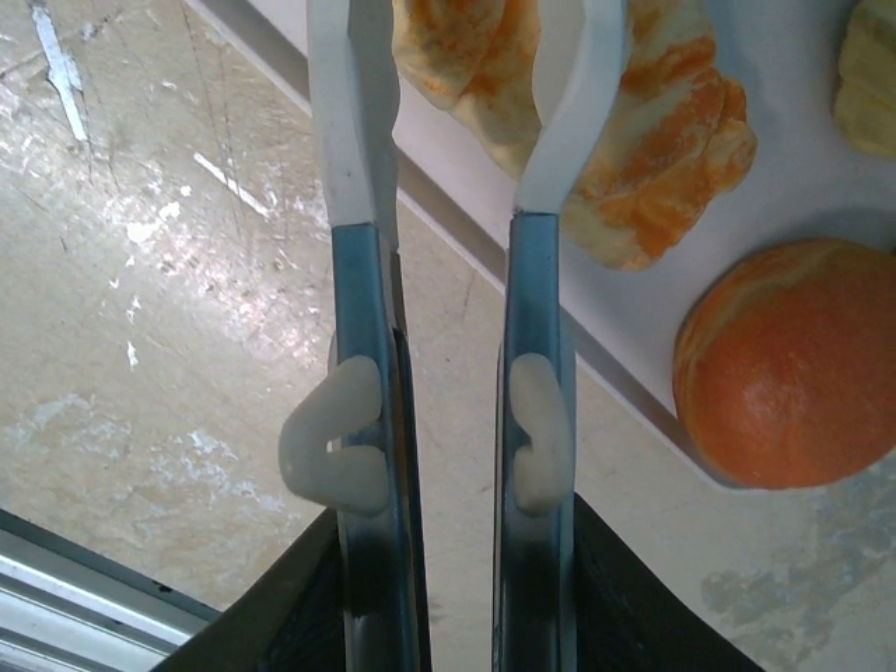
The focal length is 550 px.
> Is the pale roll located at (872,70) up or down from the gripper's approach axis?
You'd move up.
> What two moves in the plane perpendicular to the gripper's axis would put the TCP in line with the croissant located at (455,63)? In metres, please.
It's 0.001 m left and 0.070 m up.
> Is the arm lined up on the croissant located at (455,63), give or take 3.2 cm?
no
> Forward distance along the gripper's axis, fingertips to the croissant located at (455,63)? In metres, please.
0.073 m.
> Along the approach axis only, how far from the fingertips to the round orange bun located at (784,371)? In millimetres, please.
80 mm from the fingertips.
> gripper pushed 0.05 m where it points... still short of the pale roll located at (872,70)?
yes
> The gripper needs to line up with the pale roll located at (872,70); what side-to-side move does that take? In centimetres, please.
Estimate: 11.6 cm right.
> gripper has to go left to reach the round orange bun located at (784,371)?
no
